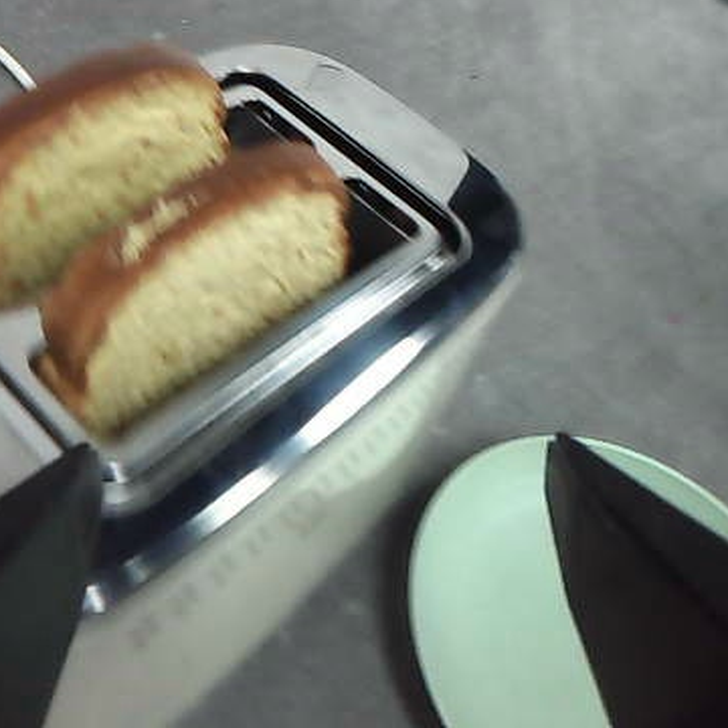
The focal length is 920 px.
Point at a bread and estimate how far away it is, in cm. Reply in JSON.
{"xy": [201, 286], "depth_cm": 25.7}
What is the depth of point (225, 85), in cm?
36.2
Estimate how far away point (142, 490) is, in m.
0.235
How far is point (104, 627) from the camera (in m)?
0.226
